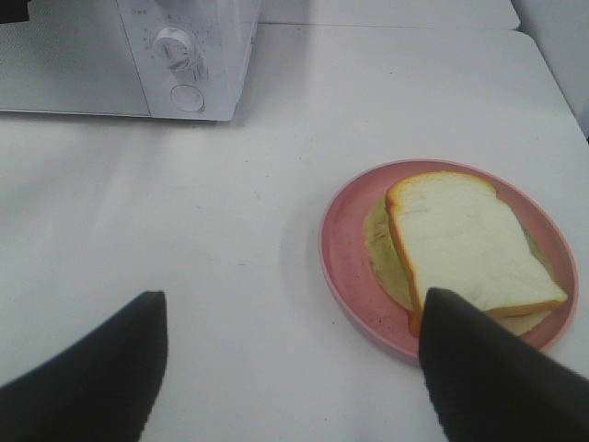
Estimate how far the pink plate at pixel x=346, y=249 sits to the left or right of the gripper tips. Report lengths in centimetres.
5.3 cm to the right

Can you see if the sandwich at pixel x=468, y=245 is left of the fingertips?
no

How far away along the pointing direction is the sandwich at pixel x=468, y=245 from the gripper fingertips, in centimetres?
22.6 cm

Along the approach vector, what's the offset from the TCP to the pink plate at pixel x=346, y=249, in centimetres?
27.2 cm

